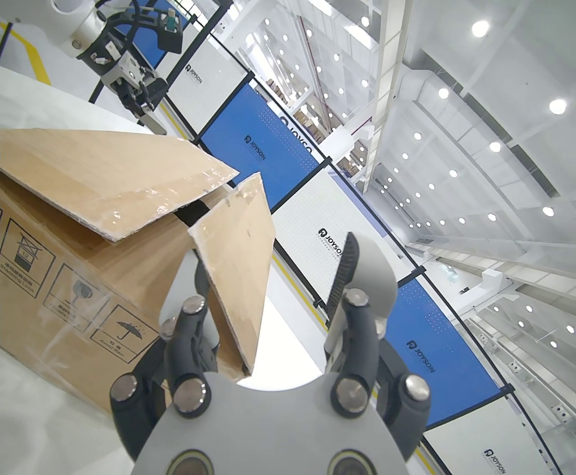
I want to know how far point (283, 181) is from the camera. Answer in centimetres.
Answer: 258.8 centimetres
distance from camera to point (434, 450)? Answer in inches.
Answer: 83.2 inches
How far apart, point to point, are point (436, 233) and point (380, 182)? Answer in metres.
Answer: 2.496 metres
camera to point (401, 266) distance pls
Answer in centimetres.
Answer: 220.4 centimetres
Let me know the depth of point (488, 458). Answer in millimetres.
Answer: 1931 millimetres
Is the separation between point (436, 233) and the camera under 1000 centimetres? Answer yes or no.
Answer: Yes
